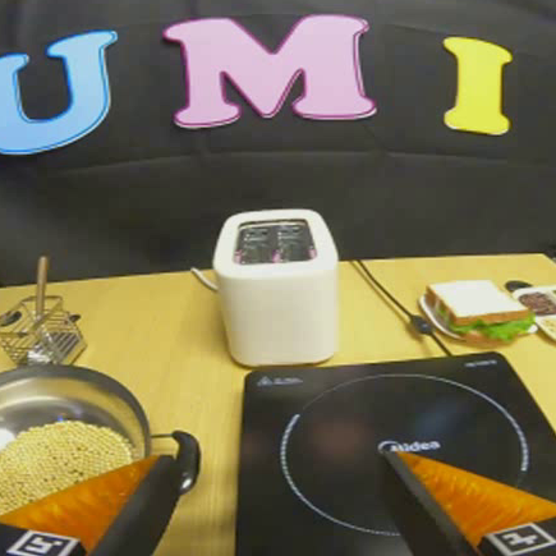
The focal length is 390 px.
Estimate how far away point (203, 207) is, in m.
0.76
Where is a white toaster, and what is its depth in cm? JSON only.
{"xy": [275, 244], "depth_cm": 42.6}
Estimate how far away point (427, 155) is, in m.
0.68
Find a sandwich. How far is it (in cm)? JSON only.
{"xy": [473, 308], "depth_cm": 46.0}
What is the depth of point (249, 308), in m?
0.39
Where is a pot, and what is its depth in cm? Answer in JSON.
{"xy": [42, 394], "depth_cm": 40.0}
